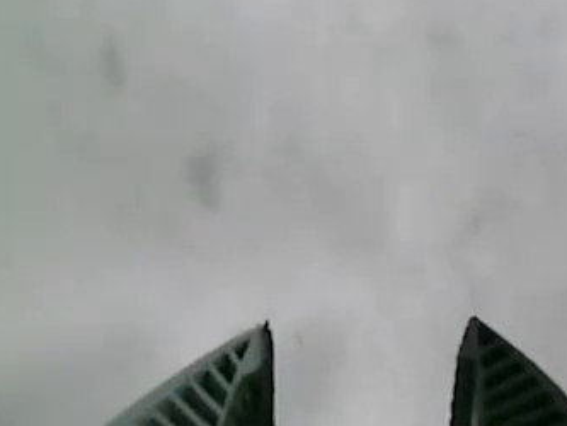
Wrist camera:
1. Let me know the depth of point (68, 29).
13.2 cm
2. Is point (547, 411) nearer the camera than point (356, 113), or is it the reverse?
point (547, 411)
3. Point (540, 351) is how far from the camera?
13.8 cm
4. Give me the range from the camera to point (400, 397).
14.3 cm
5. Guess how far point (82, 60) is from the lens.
13.3 cm
